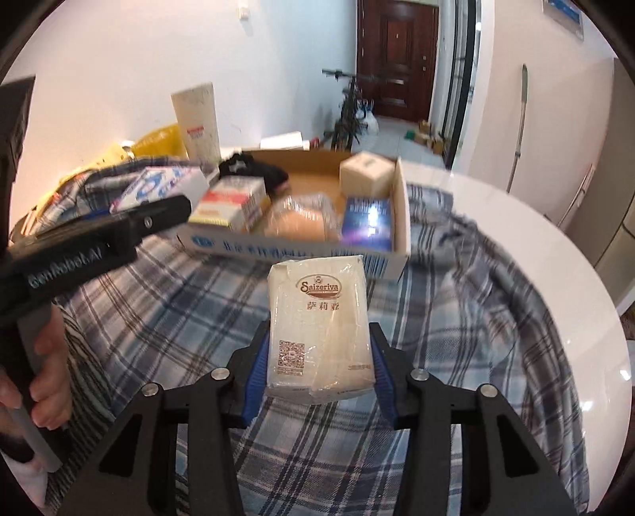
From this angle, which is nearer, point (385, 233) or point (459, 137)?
point (385, 233)

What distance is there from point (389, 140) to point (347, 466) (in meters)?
3.112

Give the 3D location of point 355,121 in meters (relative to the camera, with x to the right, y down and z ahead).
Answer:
(0.421, -1.581, 2.328)

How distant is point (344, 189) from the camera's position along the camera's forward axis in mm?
296

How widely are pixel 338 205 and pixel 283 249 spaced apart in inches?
4.37

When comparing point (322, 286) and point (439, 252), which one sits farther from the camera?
point (439, 252)

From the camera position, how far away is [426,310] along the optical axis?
201 millimetres

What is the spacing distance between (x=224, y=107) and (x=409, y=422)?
1283 millimetres

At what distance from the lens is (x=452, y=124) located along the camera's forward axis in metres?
1.851

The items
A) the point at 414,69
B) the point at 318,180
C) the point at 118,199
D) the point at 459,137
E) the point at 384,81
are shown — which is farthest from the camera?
the point at 384,81

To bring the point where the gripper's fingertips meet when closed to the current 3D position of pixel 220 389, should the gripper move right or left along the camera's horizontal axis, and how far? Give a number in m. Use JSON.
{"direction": "left", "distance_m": 0.033}

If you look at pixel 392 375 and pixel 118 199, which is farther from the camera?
pixel 118 199

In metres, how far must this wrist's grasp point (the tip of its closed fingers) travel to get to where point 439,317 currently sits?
0.108

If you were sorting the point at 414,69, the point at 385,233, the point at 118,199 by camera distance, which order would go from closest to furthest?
the point at 118,199 < the point at 385,233 < the point at 414,69

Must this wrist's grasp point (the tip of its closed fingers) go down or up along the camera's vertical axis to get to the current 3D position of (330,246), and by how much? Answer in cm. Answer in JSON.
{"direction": "up", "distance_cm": 5.2}

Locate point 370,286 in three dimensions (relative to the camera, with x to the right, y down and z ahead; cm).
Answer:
(4.9, 2.0, 22.0)

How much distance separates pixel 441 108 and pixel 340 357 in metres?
3.332

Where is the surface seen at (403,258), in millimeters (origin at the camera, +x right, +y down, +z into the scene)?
(71, -6, 190)

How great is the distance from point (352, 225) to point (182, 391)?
0.205 meters

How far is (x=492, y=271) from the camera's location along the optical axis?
0.203 metres

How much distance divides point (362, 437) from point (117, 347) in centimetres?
22.7

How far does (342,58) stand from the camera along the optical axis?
87.63 inches

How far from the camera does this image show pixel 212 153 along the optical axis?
0.411 meters

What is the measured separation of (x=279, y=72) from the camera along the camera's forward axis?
122.8cm

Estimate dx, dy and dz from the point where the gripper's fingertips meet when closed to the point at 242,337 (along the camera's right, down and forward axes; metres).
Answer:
(-0.062, 0.022, 0.057)

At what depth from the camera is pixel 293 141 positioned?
4.145 feet

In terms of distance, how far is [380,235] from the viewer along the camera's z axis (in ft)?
0.750
